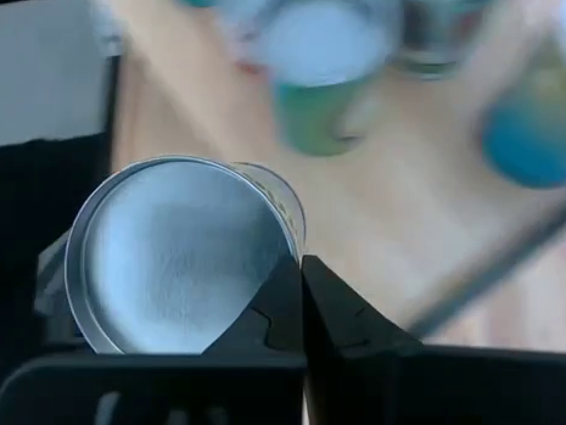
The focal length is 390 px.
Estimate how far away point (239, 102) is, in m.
0.28
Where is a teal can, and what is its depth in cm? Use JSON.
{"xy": [325, 39], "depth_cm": 18.9}
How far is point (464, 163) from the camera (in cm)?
23.7
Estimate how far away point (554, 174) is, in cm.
19.7
